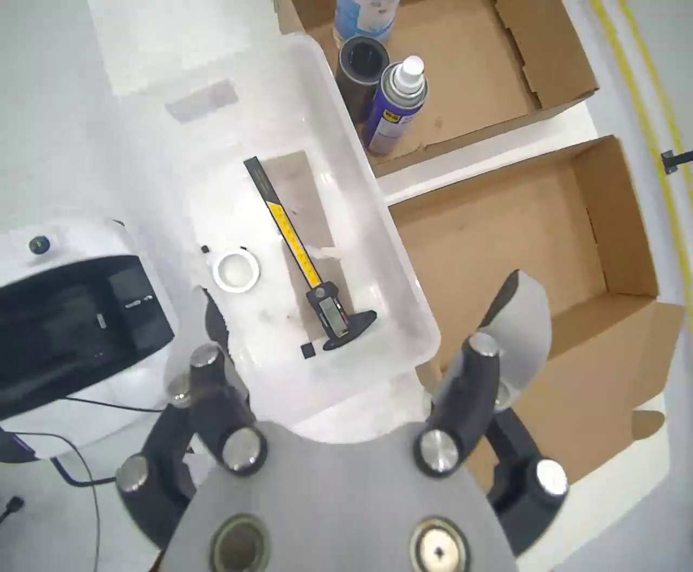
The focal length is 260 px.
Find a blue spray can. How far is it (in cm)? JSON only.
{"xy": [403, 88], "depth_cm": 20.9}
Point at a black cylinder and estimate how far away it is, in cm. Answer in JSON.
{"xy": [364, 58], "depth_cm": 24.4}
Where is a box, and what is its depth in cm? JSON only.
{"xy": [504, 64], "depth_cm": 32.8}
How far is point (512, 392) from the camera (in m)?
0.08
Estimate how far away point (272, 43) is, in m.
0.21
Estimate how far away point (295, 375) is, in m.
0.30
